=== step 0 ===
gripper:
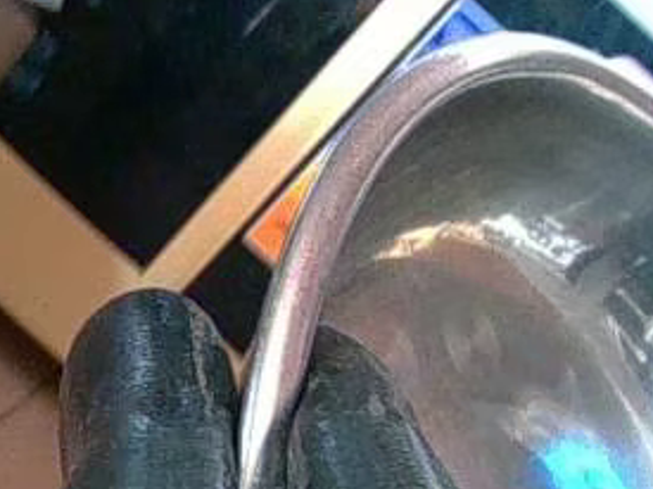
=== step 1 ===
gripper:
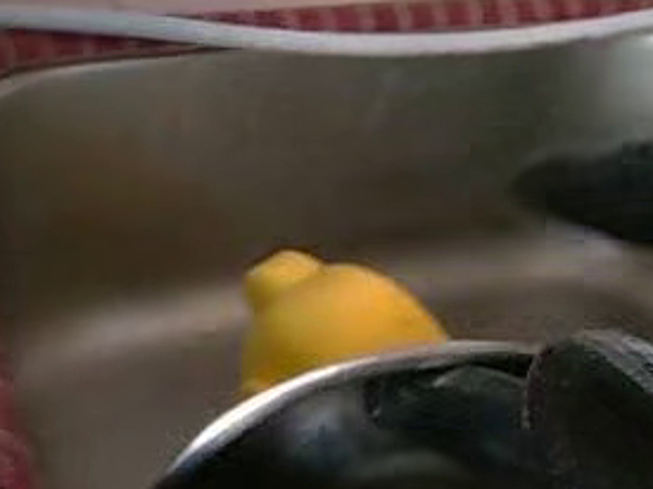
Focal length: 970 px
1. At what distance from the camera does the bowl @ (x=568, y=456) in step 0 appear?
7.3 inches.
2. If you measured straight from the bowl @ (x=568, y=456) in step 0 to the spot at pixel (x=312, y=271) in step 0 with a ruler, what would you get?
4.6 inches.
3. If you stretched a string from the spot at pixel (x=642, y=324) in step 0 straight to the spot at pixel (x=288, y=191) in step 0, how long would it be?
5.8 inches.
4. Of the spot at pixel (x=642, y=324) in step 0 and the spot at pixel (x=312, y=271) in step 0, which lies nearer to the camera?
The spot at pixel (x=312, y=271) in step 0.
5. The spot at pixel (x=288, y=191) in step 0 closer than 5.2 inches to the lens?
No.
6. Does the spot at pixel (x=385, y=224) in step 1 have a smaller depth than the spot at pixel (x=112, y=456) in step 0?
No.
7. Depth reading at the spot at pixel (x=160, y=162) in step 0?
12.4 inches.
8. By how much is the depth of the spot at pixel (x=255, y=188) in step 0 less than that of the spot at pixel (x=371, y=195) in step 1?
7.1 inches.
